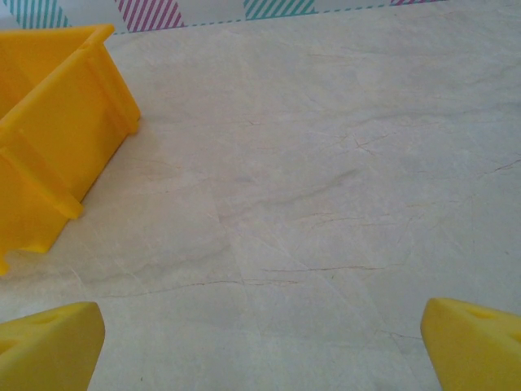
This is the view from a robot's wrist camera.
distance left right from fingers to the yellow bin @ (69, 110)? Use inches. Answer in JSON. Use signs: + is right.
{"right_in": -4.9}
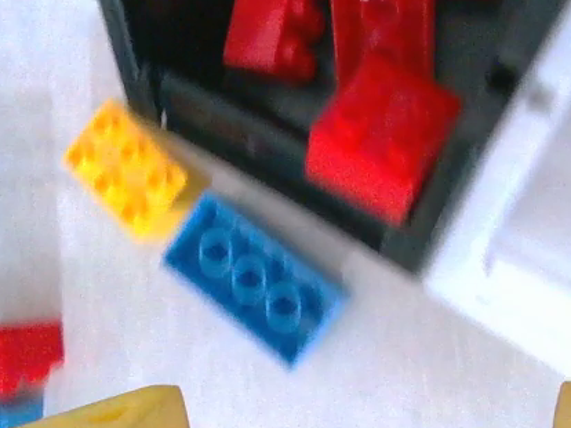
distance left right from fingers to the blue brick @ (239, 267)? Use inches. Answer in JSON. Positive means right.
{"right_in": -1.8}
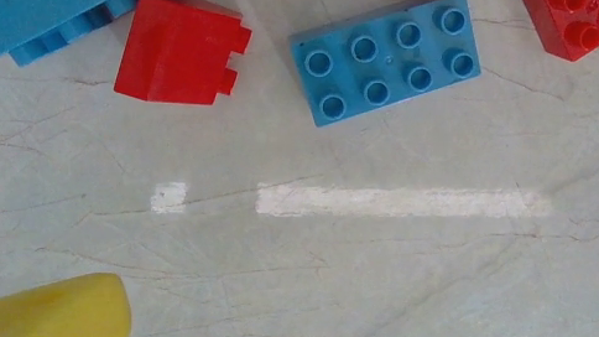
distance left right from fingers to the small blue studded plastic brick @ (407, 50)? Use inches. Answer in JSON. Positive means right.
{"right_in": 0.5}
